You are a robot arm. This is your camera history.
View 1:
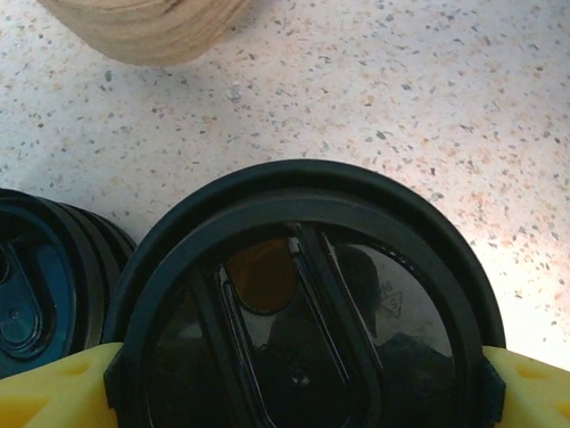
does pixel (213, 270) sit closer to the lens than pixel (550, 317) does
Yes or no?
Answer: Yes.
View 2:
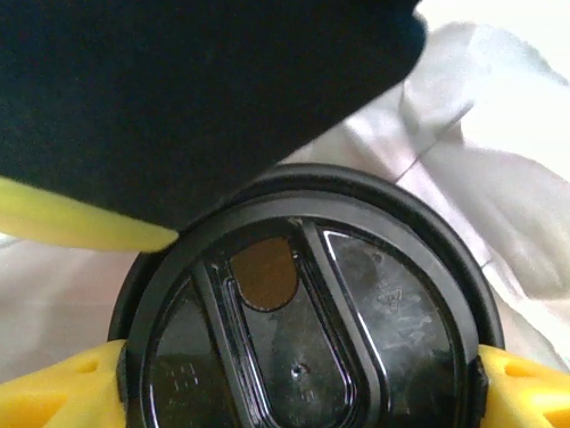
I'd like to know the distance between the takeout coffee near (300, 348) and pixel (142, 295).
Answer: 0.032 m.
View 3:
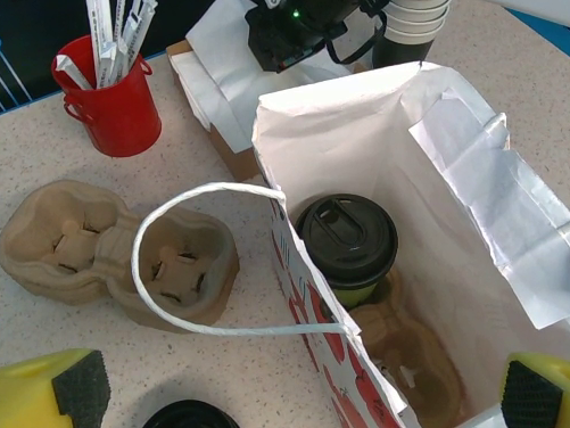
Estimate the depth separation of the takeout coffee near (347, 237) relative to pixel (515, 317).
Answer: 0.085 m.
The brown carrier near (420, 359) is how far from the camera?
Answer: 0.405 m.
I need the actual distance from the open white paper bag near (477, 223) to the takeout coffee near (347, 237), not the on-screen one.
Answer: 0.118 m.
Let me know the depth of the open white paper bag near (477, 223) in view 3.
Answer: 0.270 m.
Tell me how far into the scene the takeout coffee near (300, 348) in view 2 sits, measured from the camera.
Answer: 0.085 m.
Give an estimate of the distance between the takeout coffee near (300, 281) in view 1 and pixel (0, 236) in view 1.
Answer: 0.136 m.
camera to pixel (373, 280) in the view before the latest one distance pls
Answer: 0.085 m.
